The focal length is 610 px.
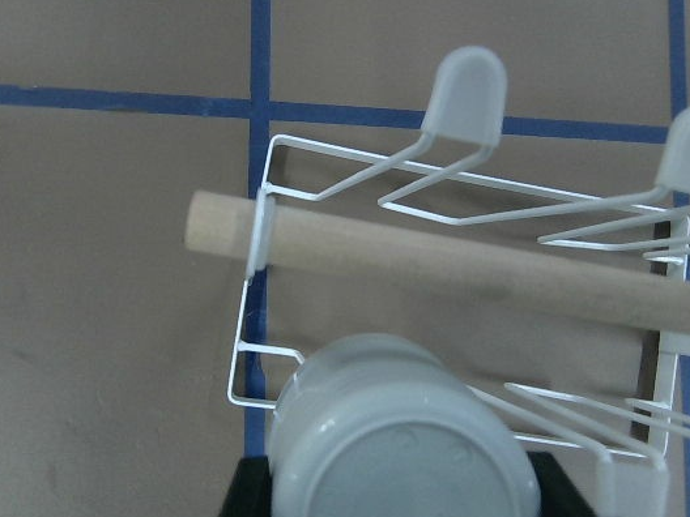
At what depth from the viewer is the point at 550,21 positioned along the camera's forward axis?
1.086 feet

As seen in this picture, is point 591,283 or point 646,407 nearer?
point 591,283

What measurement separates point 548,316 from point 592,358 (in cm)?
3.3

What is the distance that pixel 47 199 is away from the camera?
289mm

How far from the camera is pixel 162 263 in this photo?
29.4cm

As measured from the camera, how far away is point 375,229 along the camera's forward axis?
0.136 meters

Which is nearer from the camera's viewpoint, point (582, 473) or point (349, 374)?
point (349, 374)

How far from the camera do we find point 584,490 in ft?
1.031

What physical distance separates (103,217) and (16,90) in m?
0.073

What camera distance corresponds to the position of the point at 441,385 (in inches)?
5.50

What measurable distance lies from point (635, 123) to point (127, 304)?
28.4cm

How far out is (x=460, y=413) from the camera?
13.4 centimetres

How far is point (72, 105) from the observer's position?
294mm

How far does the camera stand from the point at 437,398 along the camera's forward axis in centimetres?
13.6

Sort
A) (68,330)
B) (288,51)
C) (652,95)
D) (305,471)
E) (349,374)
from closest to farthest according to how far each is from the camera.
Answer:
1. (305,471)
2. (349,374)
3. (68,330)
4. (288,51)
5. (652,95)

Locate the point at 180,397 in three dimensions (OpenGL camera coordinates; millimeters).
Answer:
(-79, -67, -291)

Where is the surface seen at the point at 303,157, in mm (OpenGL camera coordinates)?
(-21, 51, -306)

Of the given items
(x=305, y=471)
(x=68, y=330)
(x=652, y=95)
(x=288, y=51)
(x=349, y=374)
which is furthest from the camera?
(x=652, y=95)

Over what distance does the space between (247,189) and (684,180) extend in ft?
0.647

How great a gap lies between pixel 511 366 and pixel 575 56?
0.171 meters

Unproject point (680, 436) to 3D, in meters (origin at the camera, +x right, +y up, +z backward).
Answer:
(0.180, -0.096, -0.323)

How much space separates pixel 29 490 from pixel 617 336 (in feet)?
0.989

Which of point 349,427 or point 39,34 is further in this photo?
point 39,34
